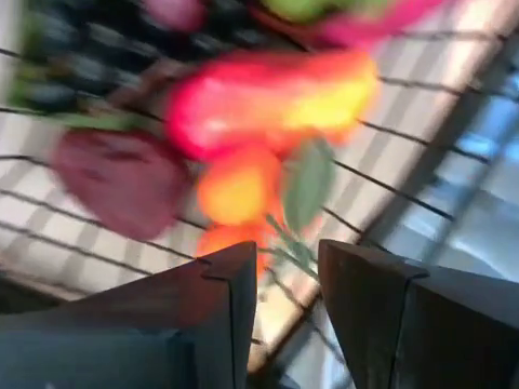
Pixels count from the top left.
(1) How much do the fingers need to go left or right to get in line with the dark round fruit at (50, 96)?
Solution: 101 millimetres to the left
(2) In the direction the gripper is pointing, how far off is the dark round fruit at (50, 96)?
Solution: 66 millimetres
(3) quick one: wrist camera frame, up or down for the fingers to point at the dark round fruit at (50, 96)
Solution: up
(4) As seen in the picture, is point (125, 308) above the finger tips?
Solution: no
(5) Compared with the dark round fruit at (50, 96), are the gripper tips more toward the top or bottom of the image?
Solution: bottom
